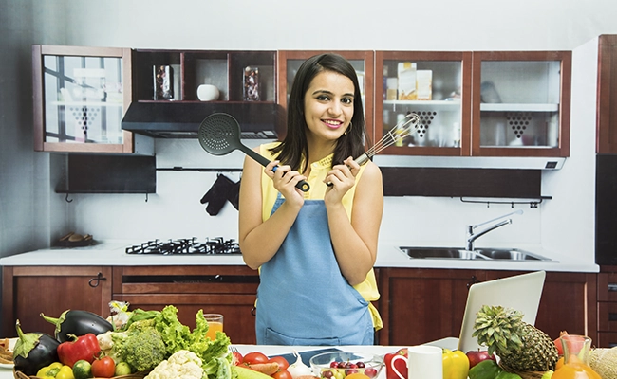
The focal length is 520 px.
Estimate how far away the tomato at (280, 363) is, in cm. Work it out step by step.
Endpoints: (270, 357), (286, 369)
Physical span ~ 3.7 cm
Apparent span = sqrt((286 - 270)**2 + (369 - 357)**2) = 20 px
Distance from the camera = focal length * physical span / apparent span = 520 * 3.7 / 20 = 96.2 cm
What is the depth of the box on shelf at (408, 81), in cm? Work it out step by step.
Endpoints: (407, 62), (407, 100)
Physical span ~ 19.2 cm
Apparent span = 100 - 62 = 38 px
Distance from the camera = focal length * physical span / apparent span = 520 * 19.2 / 38 = 262.7 cm
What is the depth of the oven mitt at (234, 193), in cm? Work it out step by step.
Endpoints: (239, 180), (237, 210)
Physical span ~ 16.4 cm
Apparent span = sqrt((239 - 237)**2 + (210 - 180)**2) = 30 px
Distance from the camera = focal length * physical span / apparent span = 520 * 16.4 / 30 = 284.3 cm
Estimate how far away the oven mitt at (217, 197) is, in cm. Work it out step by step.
Endpoints: (218, 174), (217, 214)
Physical span ~ 21.6 cm
Apparent span = sqrt((218 - 217)**2 + (214 - 174)**2) = 40 px
Distance from the camera = focal length * physical span / apparent span = 520 * 21.6 / 40 = 280.8 cm
